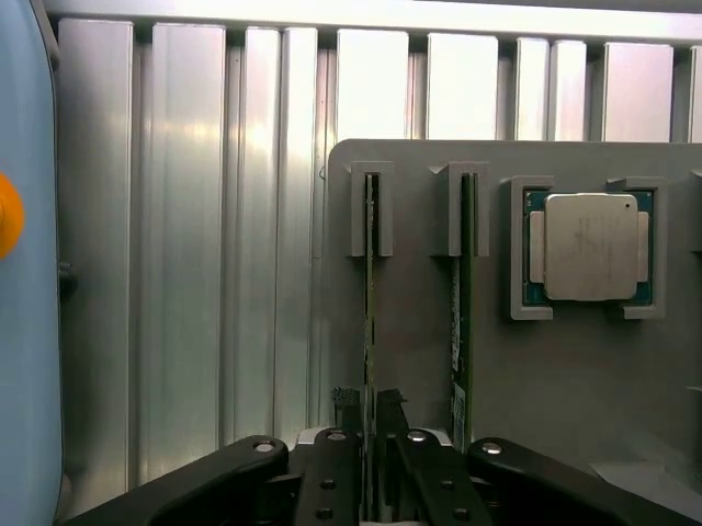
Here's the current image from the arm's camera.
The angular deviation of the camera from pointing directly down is 2°.
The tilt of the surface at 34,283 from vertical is 58°.
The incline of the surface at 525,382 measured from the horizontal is 1°.
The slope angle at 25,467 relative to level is 11°.
